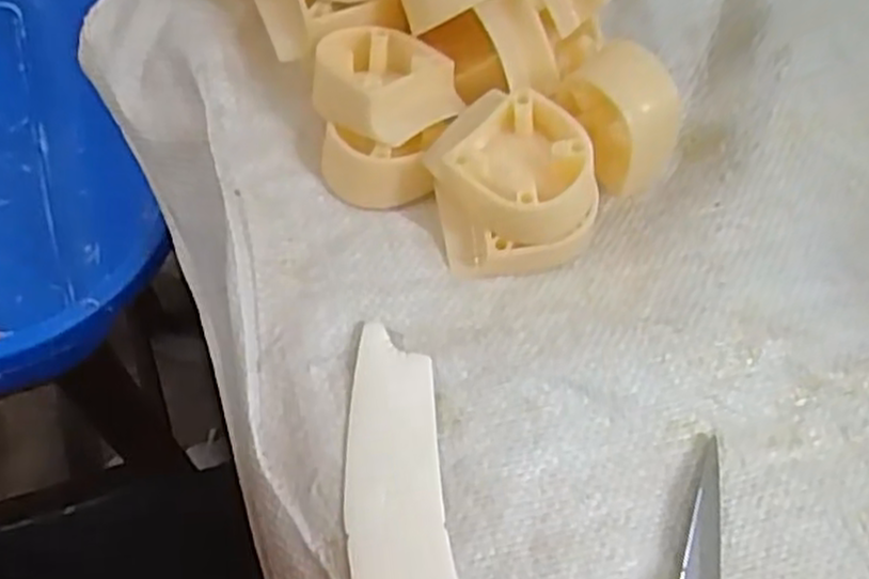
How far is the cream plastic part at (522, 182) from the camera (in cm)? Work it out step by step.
Edge pixels: (514, 92), (514, 274)
Actual span ≈ 7.2 cm
Span in the image = 274 - 92 = 182 px
Focal length ≈ 820 px
Depth = focal length * actual span / span in the image = 820 * 7.2 / 182 = 32.4 cm
